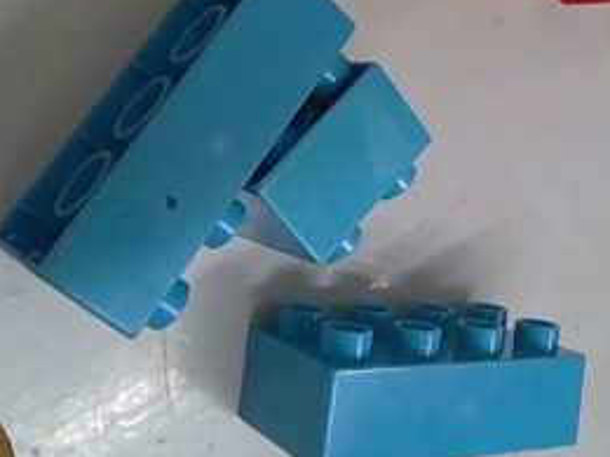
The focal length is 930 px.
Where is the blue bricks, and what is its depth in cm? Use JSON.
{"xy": [411, 383], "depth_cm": 16.8}
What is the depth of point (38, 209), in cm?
15.6
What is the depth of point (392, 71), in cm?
20.0
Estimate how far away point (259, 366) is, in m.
0.179
